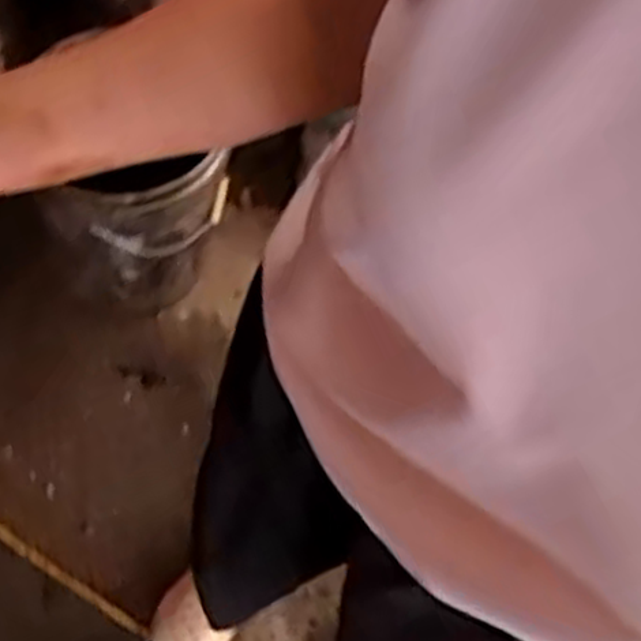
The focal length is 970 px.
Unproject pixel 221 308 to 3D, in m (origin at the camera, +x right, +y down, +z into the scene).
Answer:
(-0.162, -0.019, 1.557)

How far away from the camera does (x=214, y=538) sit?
2.688 ft

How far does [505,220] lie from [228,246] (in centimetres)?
131.4

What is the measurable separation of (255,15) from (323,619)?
3.579 ft

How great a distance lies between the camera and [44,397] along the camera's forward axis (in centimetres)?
145.4

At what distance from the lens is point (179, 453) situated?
4.830ft

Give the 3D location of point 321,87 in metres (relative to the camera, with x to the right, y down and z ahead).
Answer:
(-0.001, -0.114, 0.475)

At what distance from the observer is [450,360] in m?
0.29

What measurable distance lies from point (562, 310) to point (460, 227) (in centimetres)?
3.4

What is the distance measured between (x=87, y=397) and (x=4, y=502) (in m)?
0.20

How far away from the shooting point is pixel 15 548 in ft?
4.48

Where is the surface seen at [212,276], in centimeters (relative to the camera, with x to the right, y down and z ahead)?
(-17.6, -7.2, 154.6)

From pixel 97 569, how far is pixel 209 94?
1054 mm

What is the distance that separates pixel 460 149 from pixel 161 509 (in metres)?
1.25

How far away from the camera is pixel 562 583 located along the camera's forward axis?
0.30 meters

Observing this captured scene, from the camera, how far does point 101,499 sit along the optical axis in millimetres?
1419

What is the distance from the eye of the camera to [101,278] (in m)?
1.39

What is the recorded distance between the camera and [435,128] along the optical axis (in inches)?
10.22
